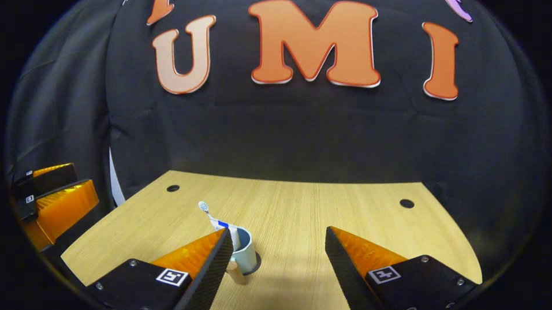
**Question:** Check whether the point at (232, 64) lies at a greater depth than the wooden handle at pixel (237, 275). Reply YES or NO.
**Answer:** YES

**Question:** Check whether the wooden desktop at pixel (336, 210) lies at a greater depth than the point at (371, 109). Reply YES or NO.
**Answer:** YES

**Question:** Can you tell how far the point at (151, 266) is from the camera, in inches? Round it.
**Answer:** ~3 in

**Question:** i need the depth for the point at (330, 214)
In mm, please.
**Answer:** ~508 mm

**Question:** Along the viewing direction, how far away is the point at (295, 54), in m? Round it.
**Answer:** ~0.41 m

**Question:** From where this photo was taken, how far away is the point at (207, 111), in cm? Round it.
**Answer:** ~54 cm

